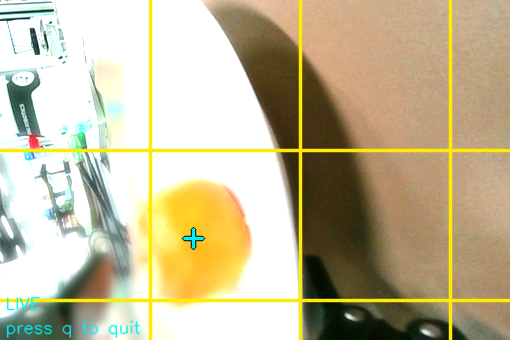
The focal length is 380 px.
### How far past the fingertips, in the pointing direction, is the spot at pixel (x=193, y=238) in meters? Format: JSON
{"result_m": 0.030}

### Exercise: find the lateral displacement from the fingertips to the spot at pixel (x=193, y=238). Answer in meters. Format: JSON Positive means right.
{"right_m": -0.009}

